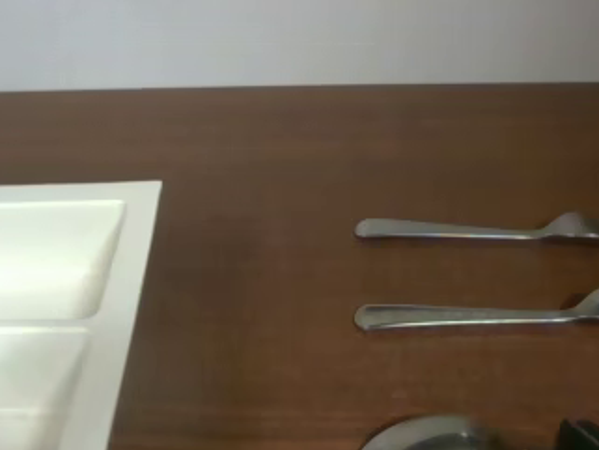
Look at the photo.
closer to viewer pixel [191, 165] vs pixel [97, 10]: pixel [191, 165]
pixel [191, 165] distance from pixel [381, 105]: 20 cm
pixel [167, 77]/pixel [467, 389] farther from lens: pixel [167, 77]
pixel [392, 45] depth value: 60 cm
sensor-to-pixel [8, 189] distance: 35 cm
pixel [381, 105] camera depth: 58 cm
